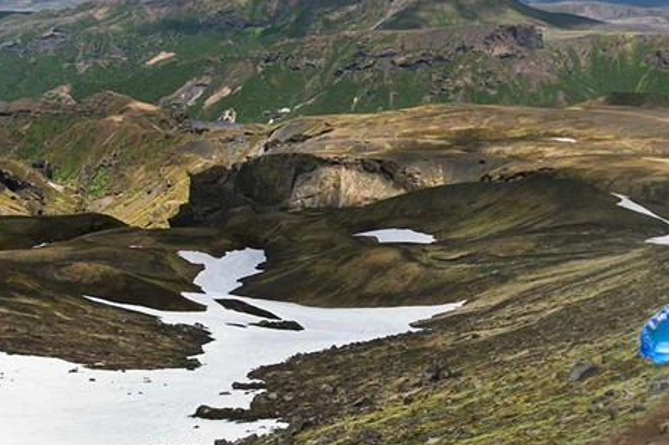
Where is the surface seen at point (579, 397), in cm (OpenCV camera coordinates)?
(680, 485, 2366)

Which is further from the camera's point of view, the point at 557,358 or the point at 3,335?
the point at 3,335

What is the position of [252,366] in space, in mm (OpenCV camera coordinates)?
(-4667, 8382, 51290)

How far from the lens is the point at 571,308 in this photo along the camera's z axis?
45581mm

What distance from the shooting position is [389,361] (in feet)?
149

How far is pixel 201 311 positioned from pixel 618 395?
58148mm

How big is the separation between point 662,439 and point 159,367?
34679mm

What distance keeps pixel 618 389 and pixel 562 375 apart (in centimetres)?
497

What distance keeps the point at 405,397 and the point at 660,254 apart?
31.7 metres

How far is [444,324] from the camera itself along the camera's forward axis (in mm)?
56760

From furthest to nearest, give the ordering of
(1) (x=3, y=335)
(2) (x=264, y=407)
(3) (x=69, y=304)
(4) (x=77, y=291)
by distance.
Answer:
(4) (x=77, y=291), (3) (x=69, y=304), (1) (x=3, y=335), (2) (x=264, y=407)

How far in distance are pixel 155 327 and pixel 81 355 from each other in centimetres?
1448

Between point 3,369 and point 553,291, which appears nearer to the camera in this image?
point 3,369

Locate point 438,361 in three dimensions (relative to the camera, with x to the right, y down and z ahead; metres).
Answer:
(4.85, 6.50, 40.34)

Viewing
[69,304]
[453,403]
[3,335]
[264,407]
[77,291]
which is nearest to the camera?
[453,403]

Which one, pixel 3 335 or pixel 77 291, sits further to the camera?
pixel 77 291

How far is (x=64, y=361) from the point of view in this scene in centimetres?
4481

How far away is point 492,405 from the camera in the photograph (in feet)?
87.0

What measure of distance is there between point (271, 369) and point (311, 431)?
19245mm

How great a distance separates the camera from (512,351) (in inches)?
1466

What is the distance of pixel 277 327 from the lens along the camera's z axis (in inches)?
2702

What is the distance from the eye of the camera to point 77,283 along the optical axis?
79.9m

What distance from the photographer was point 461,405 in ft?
92.8
